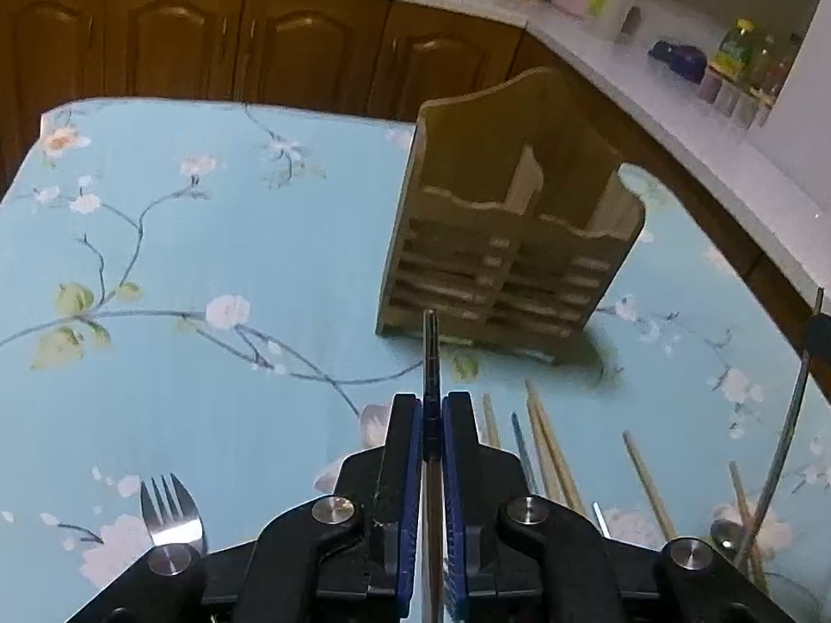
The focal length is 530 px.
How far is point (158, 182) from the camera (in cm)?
42.3
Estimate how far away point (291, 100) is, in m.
1.279
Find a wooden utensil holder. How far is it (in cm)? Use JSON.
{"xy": [506, 234], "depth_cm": 30.9}
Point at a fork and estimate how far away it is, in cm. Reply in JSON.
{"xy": [171, 514], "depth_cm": 22.3}
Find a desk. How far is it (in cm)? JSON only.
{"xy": [124, 260], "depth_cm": 34.5}
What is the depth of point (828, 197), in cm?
75.4
